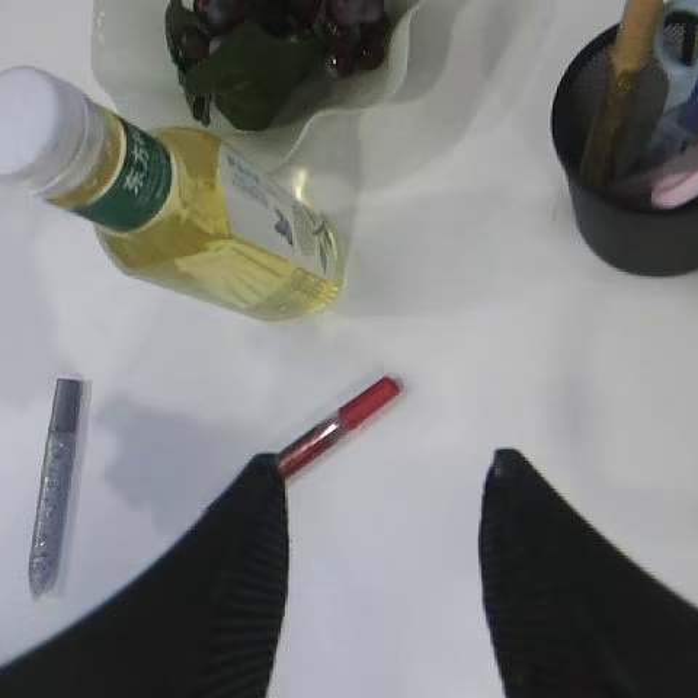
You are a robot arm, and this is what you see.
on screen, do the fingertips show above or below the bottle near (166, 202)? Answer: Below
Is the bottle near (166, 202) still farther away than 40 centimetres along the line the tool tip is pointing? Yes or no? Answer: No
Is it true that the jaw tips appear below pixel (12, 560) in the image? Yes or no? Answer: No
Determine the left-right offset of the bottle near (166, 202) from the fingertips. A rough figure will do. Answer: Left 8 centimetres
